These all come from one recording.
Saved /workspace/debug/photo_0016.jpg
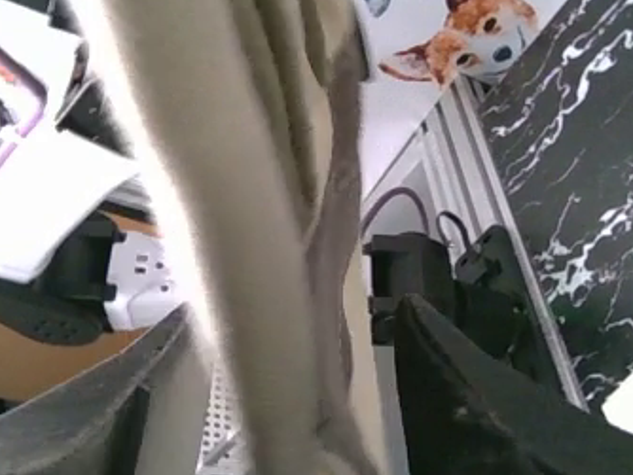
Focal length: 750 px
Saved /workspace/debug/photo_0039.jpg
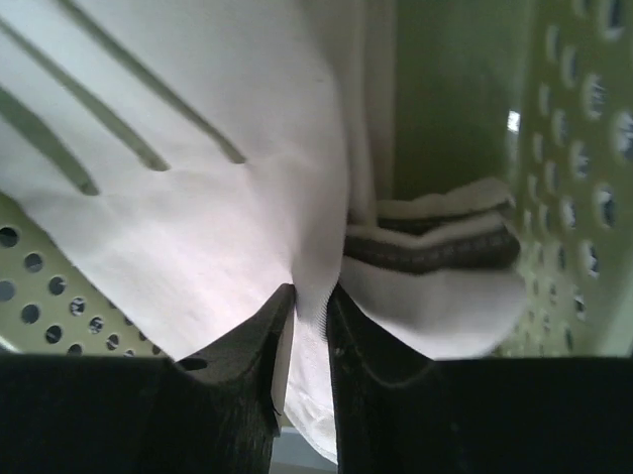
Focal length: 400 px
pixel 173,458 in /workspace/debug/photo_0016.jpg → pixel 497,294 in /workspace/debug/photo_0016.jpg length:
547 mm
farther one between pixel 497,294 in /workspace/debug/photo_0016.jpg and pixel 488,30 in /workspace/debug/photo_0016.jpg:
pixel 488,30 in /workspace/debug/photo_0016.jpg
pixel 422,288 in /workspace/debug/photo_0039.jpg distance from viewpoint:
119 mm
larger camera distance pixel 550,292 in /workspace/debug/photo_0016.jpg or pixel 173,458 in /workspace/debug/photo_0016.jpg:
pixel 550,292 in /workspace/debug/photo_0016.jpg
